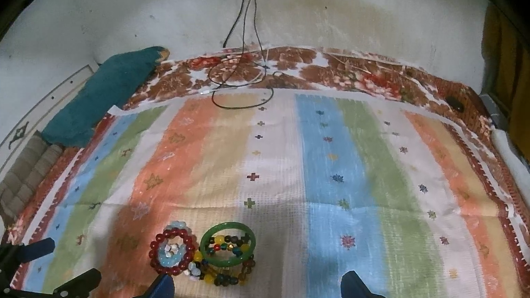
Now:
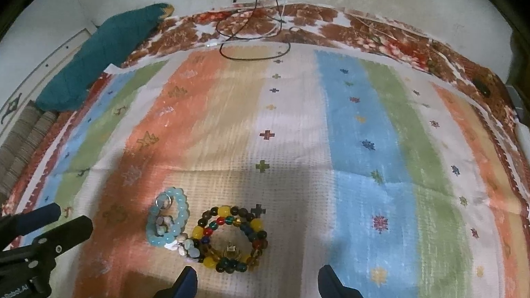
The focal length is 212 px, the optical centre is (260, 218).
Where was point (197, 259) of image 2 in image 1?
[198, 276]
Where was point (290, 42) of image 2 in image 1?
[274, 87]
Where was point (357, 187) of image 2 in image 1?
[326, 214]
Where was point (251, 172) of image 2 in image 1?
[240, 208]
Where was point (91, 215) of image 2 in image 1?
[105, 242]
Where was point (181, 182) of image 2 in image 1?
[184, 217]
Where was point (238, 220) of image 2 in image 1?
[230, 246]
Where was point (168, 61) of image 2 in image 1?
[167, 107]
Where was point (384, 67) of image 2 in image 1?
[358, 103]
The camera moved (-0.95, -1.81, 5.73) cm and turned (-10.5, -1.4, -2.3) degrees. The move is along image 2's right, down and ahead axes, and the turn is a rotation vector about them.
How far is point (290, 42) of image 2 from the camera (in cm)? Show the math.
Match in image 1: (274, 87)
Lens distortion: too large to triangulate
Depth ≈ 40.8 cm
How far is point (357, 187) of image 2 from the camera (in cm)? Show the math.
Match in image 1: (326, 214)
Lens distortion: too large to triangulate
Depth ≈ 22.4 cm
